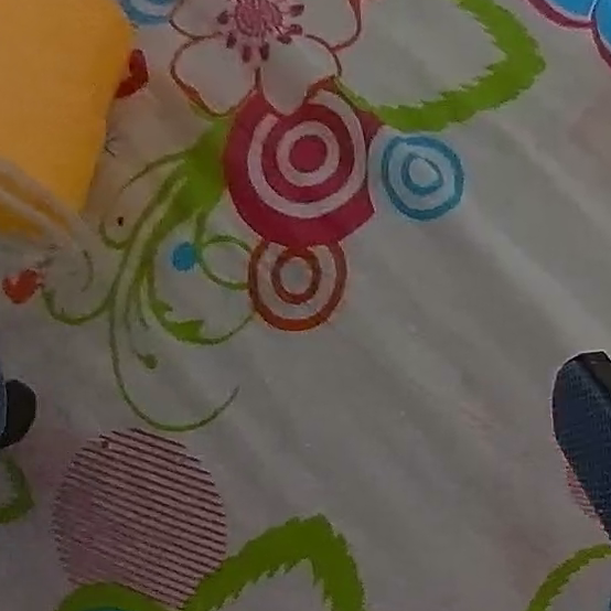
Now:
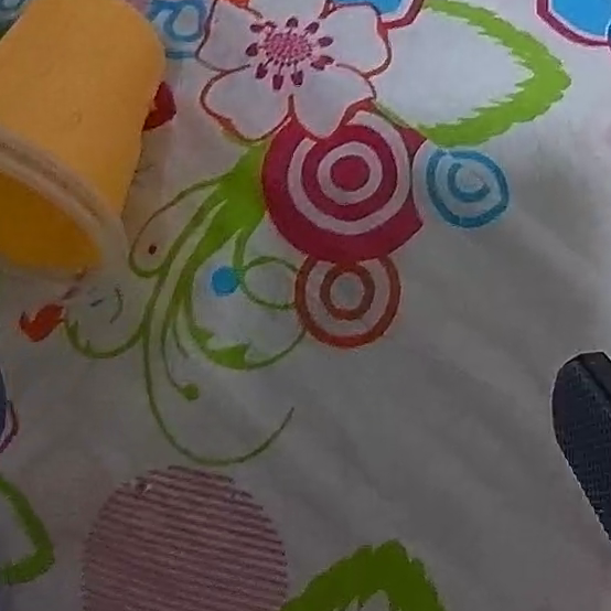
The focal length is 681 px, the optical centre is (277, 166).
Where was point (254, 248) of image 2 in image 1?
[212, 226]
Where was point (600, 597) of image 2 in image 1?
[503, 590]
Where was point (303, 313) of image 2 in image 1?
[254, 294]
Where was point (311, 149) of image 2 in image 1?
[273, 126]
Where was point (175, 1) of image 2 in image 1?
out of view
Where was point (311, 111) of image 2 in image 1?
[276, 86]
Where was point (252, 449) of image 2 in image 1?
[201, 419]
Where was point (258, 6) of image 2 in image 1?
out of view
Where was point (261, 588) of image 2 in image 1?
[204, 545]
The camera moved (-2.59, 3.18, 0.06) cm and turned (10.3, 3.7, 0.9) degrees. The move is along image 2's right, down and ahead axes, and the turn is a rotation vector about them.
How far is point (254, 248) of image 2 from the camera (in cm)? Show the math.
In image 1: (212, 226)
Lens distortion: small
Corrected for the turn = (212, 226) rotated by (-10.3, -3.7, -0.9) degrees = (166, 355)
Shift in y = 355 - 248 = 107 px
Pixels from centre = 355 - 166 = 189 px
Depth = (focal length · move down - pixels from centre · move ahead) / shift = (681 · 3.18 - 189 · 0.06) / 107 = (2165.58 - 11.34) / 107 = 2154.24 / 107 = 20.1 cm
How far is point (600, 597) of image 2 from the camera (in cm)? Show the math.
In image 1: (503, 590)
Lens distortion: too large to triangulate
Depth ≈ 13.0 cm
